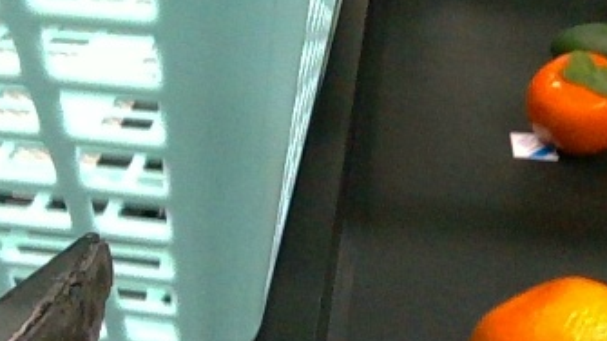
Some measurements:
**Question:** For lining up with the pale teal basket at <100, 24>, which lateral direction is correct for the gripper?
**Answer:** Left.

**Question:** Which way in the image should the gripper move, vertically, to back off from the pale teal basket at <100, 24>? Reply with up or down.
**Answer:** Down.

